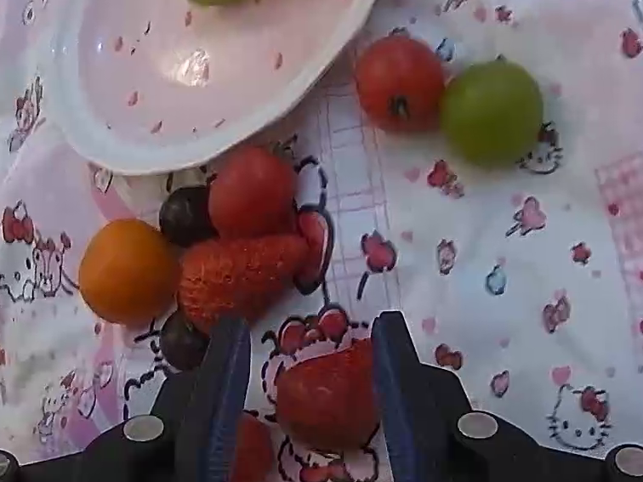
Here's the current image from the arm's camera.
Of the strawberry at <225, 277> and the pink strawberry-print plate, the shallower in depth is the strawberry.
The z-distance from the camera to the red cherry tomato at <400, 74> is 15.5 cm.
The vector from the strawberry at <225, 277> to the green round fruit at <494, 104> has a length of 9.9 cm.
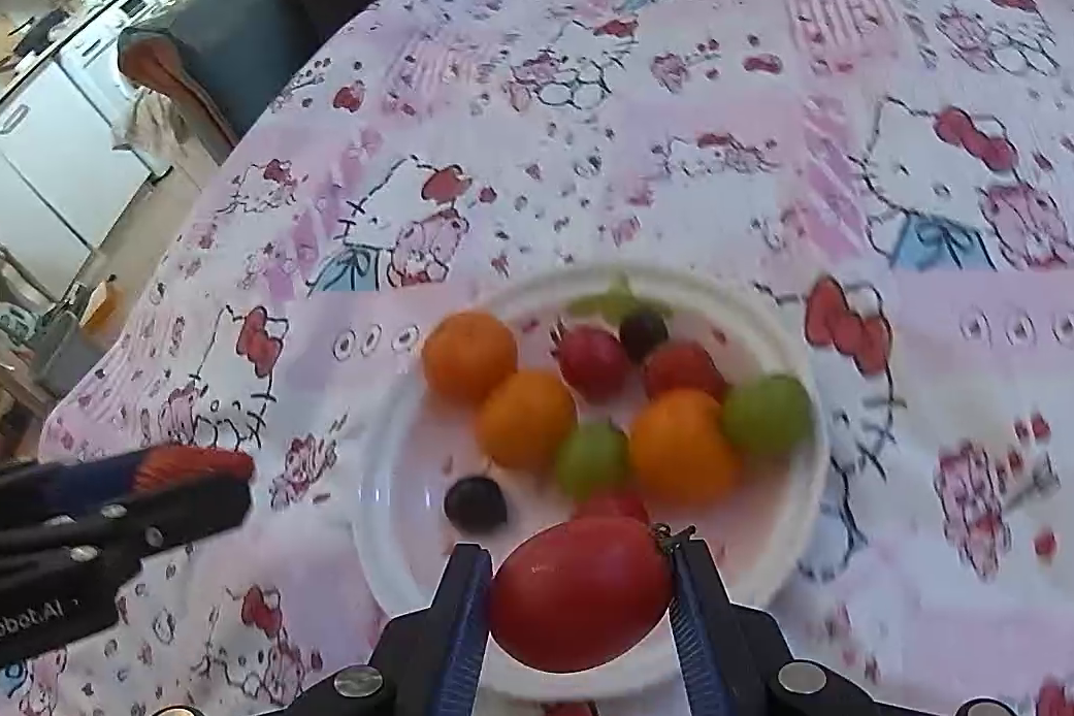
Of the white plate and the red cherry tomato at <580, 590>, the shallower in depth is the red cherry tomato.
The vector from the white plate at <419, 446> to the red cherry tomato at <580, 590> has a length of 20.2 cm.
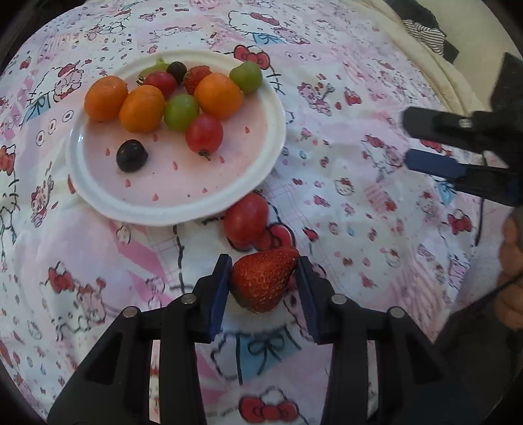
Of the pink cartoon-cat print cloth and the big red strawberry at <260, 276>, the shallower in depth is the big red strawberry.
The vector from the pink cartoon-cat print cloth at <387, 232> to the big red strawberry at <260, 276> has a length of 13.9 cm.
